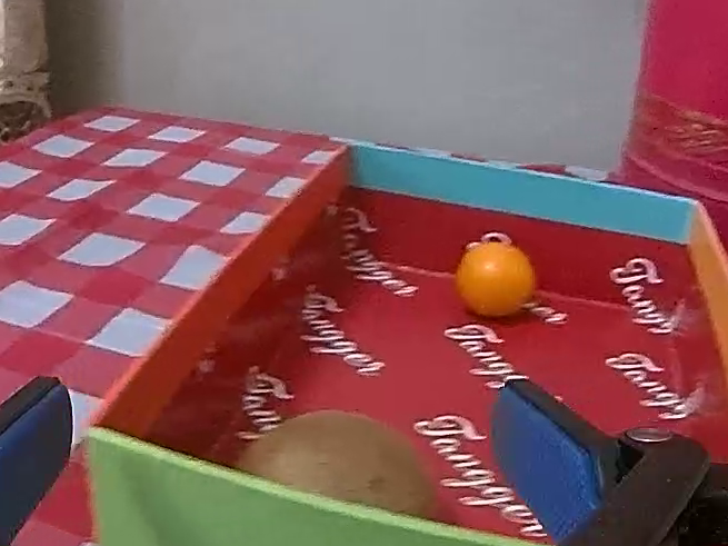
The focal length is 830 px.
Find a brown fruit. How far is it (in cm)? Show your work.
Pixel: (337, 455)
Edge pixels: (262, 435), (432, 478)
Span in the image = √((432 − 262)² + (478 − 435)²) = 175 px
True span ≈ 4.5 cm
Distance from the camera = focal length × true span ÷ span in the image = 830 × 4.5 ÷ 175 = 21.3 cm
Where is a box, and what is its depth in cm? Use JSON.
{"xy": [337, 305], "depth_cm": 35.7}
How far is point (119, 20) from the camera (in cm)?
67.8
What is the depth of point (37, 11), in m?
0.639
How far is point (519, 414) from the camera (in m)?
0.130
